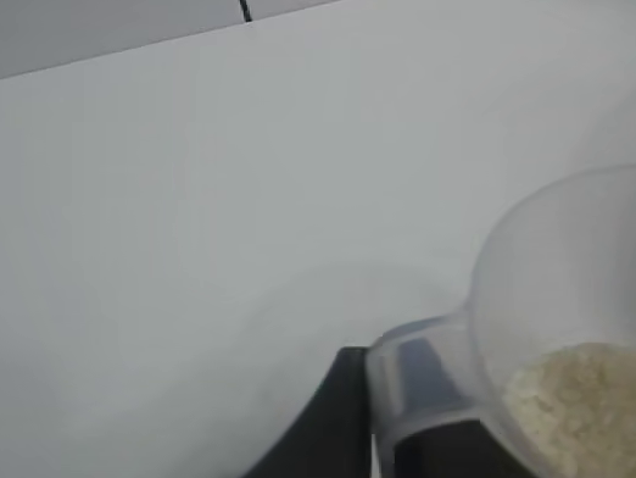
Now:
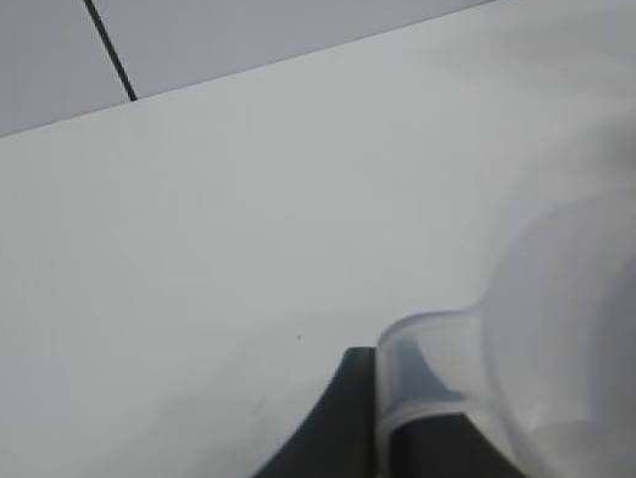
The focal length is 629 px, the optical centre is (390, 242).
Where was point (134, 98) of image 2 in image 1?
[249, 19]
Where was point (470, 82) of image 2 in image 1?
[566, 16]
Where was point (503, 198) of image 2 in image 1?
[587, 126]
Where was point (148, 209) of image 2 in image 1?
[257, 117]
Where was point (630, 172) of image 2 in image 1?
out of view
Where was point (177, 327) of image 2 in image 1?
[281, 218]
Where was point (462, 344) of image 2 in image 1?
[534, 251]
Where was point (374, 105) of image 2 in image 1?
[469, 34]
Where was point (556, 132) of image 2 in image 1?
out of view
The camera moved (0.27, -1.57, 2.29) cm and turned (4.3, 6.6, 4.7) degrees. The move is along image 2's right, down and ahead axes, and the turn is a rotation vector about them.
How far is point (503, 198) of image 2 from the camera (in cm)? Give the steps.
In image 1: (587, 126)
Lens distortion: small
With the camera's turn undone = (587, 126) rotated by (-4.3, -6.6, -4.7) degrees = (500, 165)
Shift in y = 165 - 198 = -33 px
Pixels from centre = 165 - 242 = -77 px
Depth = (focal length * move down - pixels from centre * move ahead) / shift = (629 * (-1.57) - (-77) * 2.29) / (-33) = (-987.53 - (-176.33)) / (-33) = -811.2 / (-33) = 24.6 cm
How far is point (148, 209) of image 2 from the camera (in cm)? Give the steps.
In image 1: (257, 117)
Lens distortion: small
With the camera's turn undone = (257, 117) rotated by (-4.3, -6.6, -4.7) degrees = (173, 177)
Shift in y = 177 - 209 = -32 px
Pixels from centre = 177 - 242 = -65 px
Depth = (focal length * move down - pixels from centre * move ahead) / shift = (629 * (-1.57) - (-65) * 2.29) / (-32) = (-987.53 - (-148.85)) / (-32) = -838.68 / (-32) = 26.2 cm
